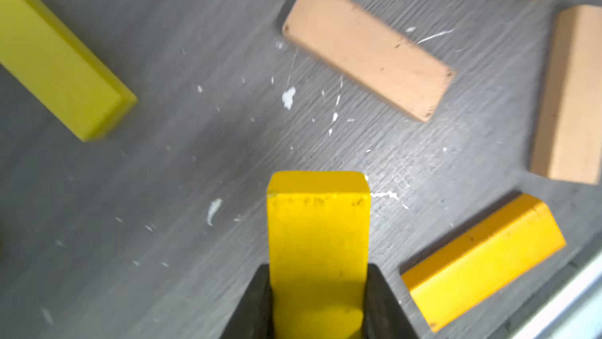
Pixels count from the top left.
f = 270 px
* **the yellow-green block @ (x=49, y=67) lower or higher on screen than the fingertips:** Higher.
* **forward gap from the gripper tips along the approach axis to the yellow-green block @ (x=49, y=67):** 0.06 meters.
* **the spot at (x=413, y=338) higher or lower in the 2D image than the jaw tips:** Lower.
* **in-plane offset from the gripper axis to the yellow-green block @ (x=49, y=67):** Left by 0.13 meters / up by 0.06 meters.
